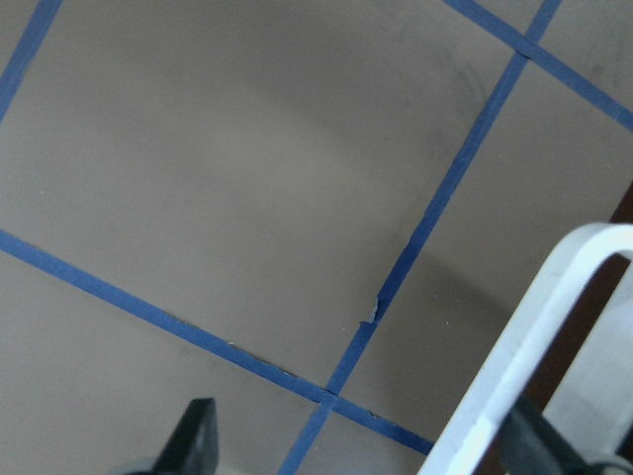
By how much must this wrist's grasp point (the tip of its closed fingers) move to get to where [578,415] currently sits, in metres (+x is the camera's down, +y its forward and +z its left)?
(0.012, 0.023, -0.092)

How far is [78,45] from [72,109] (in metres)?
0.034

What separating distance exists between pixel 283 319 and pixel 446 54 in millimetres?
183

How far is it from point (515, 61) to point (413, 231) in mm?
118

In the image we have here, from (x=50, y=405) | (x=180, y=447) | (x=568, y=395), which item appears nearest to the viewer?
(x=180, y=447)

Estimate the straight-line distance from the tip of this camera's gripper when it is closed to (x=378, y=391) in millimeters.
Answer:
136

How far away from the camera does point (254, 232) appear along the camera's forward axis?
266mm

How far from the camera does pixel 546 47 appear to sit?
0.274 m

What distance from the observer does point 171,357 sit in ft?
0.882

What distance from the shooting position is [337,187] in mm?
269

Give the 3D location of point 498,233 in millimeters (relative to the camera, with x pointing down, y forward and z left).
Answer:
(-1, 285, -110)

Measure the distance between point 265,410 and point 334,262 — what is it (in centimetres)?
10.0

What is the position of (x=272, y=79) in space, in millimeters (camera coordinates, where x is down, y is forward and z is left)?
(-87, 256, 28)

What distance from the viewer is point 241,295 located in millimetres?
269

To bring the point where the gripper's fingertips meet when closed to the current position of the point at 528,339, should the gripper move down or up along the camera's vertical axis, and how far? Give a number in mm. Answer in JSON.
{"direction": "up", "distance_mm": 28}

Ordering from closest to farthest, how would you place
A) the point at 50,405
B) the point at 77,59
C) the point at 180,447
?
the point at 180,447 < the point at 77,59 < the point at 50,405

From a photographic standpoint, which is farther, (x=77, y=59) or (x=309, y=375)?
(x=309, y=375)

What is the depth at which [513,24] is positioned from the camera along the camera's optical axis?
269 mm

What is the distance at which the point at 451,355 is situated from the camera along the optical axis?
0.291 metres

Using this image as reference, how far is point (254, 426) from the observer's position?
28.0 centimetres

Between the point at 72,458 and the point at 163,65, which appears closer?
the point at 163,65

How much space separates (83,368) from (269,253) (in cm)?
12.6

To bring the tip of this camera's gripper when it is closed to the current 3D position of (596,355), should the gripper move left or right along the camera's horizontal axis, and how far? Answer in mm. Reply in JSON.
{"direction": "right", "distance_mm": 101}

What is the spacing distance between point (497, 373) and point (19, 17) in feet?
0.920

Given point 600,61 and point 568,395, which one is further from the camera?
point 600,61

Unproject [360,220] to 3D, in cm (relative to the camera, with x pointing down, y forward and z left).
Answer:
(-0.9, 27.3, -2.3)

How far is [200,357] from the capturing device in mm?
271
